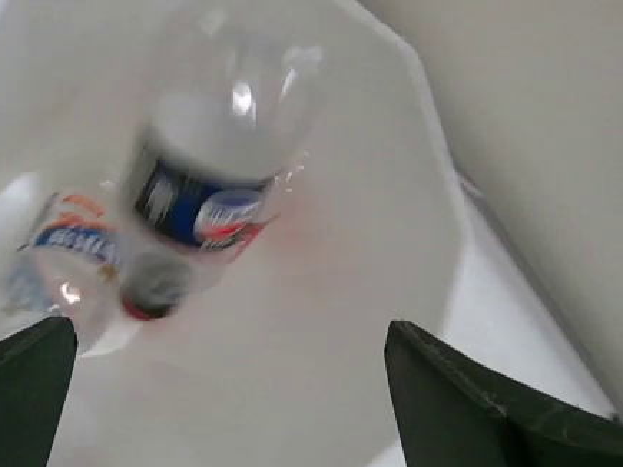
What's the remaining forward stroke to the blue label at pixel (208, 178) (mm)? Return JSON.
=> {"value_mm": 140}
What lateral correction lines the TCP up with the blue label at pixel (208, 178) (mm)? Return JSON. Use signs: + is right.
=> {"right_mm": -16}
